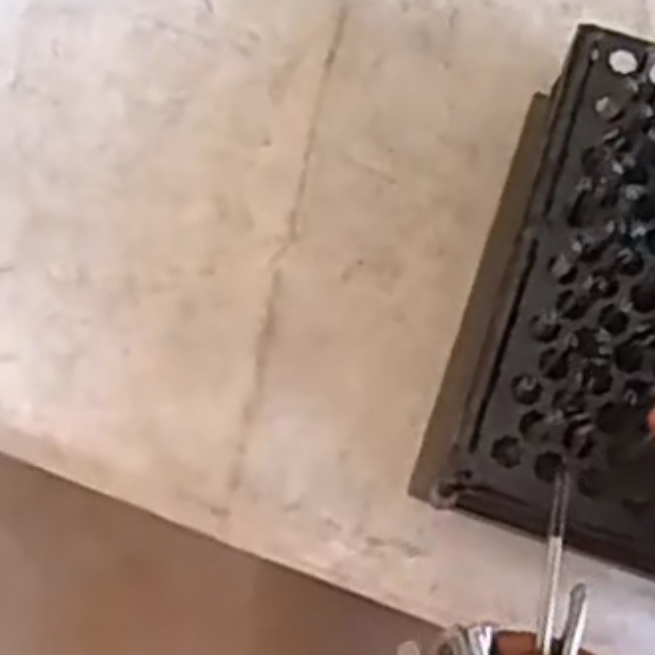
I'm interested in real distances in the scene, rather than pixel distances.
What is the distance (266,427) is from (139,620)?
616mm

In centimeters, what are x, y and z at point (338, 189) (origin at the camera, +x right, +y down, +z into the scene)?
(0.4, -4.6, 39.0)

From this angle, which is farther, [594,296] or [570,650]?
[594,296]

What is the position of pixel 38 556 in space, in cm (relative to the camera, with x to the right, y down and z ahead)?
(-22.8, 18.0, 95.2)

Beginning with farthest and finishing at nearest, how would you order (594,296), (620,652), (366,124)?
1. (366,124)
2. (620,652)
3. (594,296)

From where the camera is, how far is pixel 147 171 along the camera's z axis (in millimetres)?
395

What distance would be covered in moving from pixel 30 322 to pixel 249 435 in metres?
0.080

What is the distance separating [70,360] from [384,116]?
0.433 ft

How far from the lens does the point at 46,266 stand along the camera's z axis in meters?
0.384

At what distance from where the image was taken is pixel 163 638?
93.2 cm

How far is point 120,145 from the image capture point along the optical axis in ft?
1.310

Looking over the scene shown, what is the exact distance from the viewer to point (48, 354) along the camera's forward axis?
0.378 m

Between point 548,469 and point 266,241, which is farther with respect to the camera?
point 266,241

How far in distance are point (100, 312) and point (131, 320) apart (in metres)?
0.011

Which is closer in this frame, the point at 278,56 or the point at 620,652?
the point at 620,652

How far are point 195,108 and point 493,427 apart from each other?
16.3 cm

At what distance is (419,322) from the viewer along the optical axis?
377 mm

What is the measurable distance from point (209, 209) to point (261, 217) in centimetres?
1.7

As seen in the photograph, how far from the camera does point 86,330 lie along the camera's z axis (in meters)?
0.382

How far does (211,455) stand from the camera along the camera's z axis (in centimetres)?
36.7

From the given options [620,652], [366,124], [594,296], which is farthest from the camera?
[366,124]

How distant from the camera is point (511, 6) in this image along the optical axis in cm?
41.5

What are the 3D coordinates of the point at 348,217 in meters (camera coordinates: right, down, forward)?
(0.007, -0.036, 0.388)
